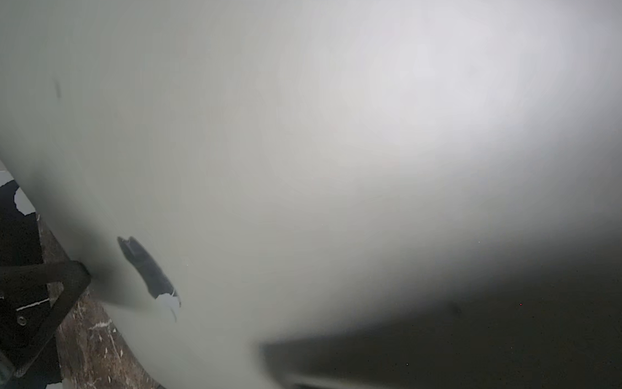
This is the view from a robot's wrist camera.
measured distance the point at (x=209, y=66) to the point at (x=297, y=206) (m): 0.03
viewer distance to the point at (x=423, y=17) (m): 0.04
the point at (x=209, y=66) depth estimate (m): 0.06
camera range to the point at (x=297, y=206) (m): 0.07
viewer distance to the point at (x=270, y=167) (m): 0.07
